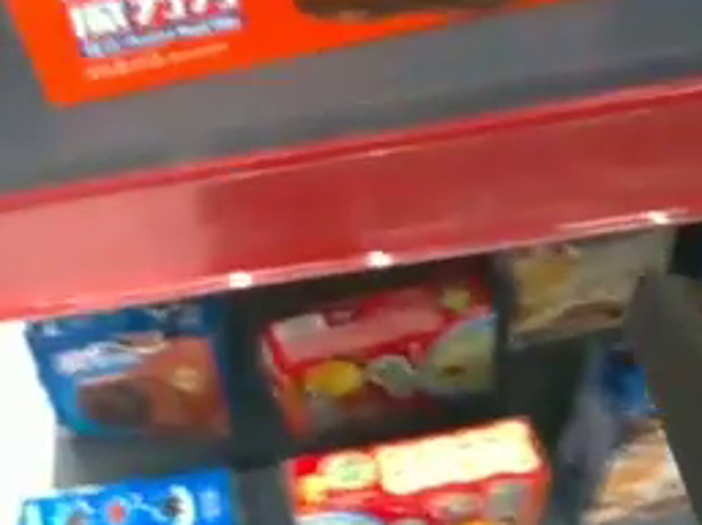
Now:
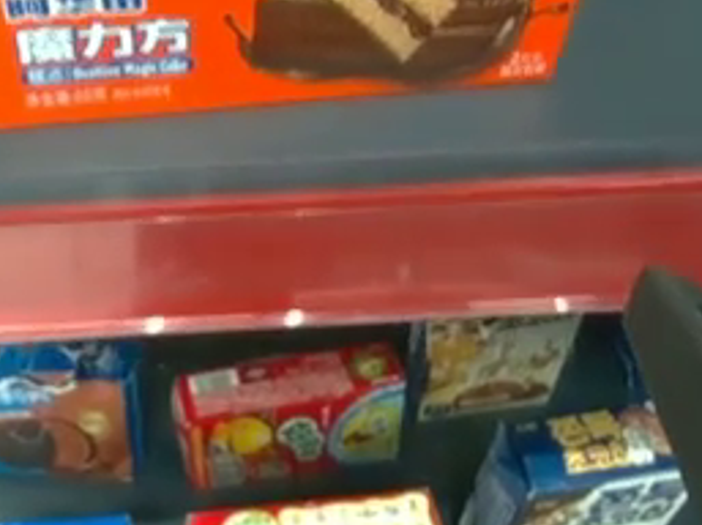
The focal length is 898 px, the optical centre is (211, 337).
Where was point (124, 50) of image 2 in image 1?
[176, 13]
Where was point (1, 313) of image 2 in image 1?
[82, 283]
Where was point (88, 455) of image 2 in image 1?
[182, 411]
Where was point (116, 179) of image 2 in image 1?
[180, 141]
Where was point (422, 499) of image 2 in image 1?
[519, 427]
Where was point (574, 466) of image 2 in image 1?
hidden
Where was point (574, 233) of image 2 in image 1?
[651, 145]
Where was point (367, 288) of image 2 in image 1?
[439, 223]
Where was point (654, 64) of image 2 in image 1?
out of view
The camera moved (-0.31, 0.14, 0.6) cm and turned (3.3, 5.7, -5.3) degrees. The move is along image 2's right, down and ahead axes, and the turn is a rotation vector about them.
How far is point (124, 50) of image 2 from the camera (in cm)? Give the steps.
Match in image 1: (176, 13)
Lens distortion: small
Corrected for the turn = (176, 13) rotated by (-3.3, -5.7, 5.3) degrees = (115, 62)
Disparity in y = 62 − 50 = 12 px
Pixels from centre = 62 − 337 = -275 px
Depth = (focal length × move down − pixels from centre × move ahead) ÷ disparity = (898 × 0.14 − (-275) × 0.6) ÷ 12 = (125.72 − (-165)) ÷ 12 = 290.72 ÷ 12 = 24.2 cm
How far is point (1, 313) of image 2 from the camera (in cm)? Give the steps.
Match in image 1: (82, 283)
Lens distortion: small
Corrected for the turn = (82, 283) rotated by (-3.3, -5.7, 5.3) degrees = (-7, 318)
Disparity in x = -7 − 1 = -8 px, too small to triangulate
Depth ≈ 26.2 cm
